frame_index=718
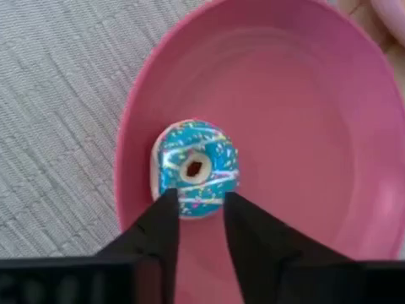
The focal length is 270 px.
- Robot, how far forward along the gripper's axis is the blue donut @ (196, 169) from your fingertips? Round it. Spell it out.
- Three centimetres.
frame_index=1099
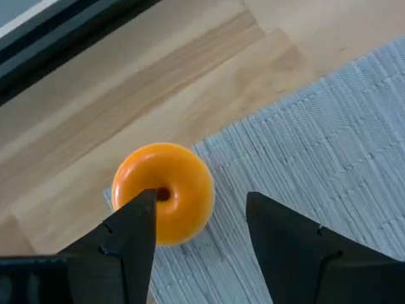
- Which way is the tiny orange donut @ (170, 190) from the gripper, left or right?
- Left.
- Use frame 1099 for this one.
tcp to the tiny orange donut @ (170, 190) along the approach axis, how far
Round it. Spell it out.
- Two centimetres.
